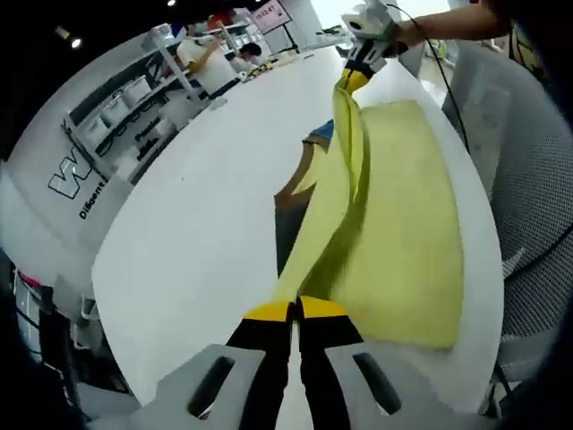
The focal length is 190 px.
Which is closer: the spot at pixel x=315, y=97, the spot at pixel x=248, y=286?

spot at pixel x=248, y=286

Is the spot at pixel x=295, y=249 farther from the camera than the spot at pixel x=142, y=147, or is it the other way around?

spot at pixel x=142, y=147

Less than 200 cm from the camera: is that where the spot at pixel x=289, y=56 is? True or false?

true

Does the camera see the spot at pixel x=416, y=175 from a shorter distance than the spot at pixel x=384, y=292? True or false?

false

